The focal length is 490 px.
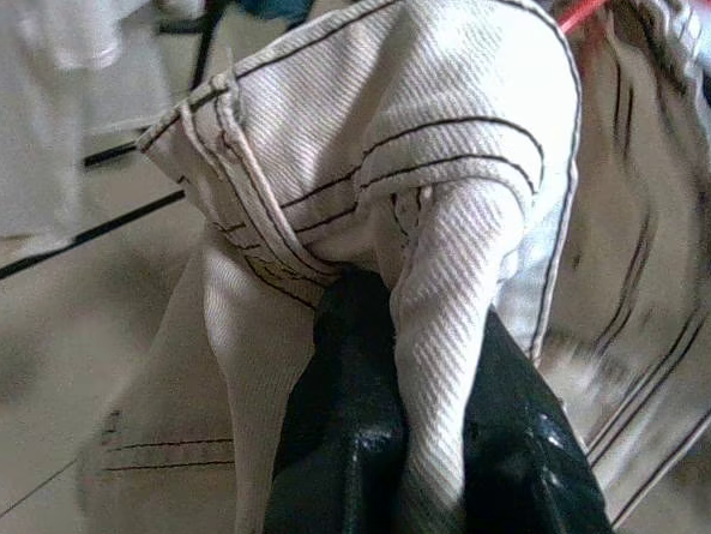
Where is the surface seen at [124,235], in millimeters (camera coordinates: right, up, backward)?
(-431, 57, -912)

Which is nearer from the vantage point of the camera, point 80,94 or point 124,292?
point 80,94

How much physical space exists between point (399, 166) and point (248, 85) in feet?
0.113

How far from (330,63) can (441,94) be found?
0.023m

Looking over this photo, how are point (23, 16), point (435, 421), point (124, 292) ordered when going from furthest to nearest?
1. point (124, 292)
2. point (23, 16)
3. point (435, 421)

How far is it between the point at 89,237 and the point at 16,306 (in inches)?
6.42

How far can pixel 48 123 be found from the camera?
0.569 m

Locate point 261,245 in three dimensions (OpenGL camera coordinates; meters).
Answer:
(-0.018, 0.004, -0.095)

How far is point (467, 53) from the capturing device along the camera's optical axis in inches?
2.83

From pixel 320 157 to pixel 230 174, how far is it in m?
0.017

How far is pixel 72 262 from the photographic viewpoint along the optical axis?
0.861 m

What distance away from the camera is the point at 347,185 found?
8.1 centimetres

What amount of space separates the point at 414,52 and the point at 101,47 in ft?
1.562

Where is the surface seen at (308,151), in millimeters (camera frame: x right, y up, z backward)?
(-8, 20, -83)

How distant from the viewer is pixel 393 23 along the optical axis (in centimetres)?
7.9

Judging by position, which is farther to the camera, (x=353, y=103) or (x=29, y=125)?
(x=29, y=125)

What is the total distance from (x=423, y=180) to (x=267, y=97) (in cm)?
3.7

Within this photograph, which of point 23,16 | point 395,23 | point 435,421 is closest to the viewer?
point 435,421

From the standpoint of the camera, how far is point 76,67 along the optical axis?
456mm

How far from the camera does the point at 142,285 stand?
0.881 meters

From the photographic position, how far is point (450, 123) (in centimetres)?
6.5

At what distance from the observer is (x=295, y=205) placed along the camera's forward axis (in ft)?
0.283

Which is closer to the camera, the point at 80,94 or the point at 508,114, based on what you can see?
the point at 508,114
